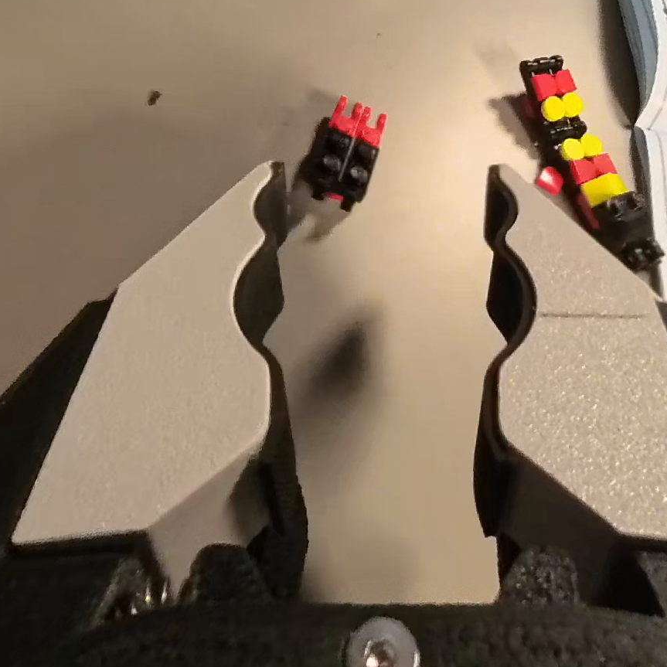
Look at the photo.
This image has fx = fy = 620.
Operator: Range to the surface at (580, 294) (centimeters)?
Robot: 9.2 centimeters.
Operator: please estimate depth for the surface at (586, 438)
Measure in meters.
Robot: 0.073 meters.
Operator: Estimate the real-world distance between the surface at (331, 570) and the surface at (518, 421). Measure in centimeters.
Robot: 8.6 centimeters.
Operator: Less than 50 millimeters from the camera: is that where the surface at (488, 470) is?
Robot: No.
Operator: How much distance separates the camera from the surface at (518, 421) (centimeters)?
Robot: 7.6 centimeters.
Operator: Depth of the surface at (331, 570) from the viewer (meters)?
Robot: 0.149 meters.
